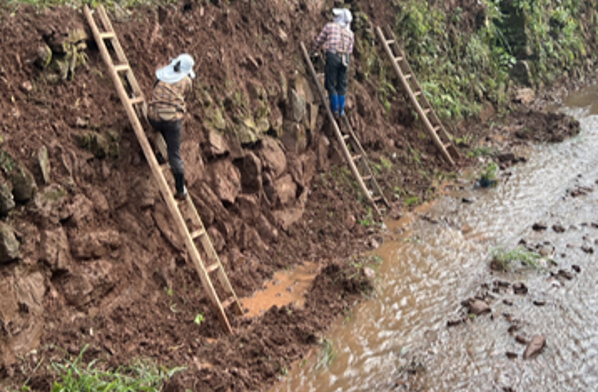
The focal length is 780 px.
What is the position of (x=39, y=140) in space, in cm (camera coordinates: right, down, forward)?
(-231, -51, 713)

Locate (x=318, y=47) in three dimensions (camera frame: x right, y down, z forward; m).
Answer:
(0.28, -2.15, 11.15)

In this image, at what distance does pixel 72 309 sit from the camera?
708cm

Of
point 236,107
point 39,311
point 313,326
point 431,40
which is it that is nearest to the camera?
point 39,311

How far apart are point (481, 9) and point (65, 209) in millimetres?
12379

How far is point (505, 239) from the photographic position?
33.5ft

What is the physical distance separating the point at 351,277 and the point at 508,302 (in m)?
1.72

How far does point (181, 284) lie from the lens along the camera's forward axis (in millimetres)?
7994

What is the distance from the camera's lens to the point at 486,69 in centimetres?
1646

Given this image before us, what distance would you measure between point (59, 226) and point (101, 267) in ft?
1.85

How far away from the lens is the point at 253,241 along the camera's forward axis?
9.26 meters

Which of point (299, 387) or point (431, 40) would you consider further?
point (431, 40)

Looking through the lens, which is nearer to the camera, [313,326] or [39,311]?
[39,311]

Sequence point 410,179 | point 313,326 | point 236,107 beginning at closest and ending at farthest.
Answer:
point 313,326 → point 236,107 → point 410,179

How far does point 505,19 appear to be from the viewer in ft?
58.5

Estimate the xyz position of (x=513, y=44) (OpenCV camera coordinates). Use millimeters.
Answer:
(5024, -3545, 17824)

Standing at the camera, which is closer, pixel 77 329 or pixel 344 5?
pixel 77 329

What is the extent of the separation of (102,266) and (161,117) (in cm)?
151

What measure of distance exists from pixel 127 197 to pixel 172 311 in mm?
1179

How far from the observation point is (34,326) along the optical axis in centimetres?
673

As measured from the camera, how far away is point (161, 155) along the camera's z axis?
810 cm

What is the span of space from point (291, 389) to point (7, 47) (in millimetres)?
3984

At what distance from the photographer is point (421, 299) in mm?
8787
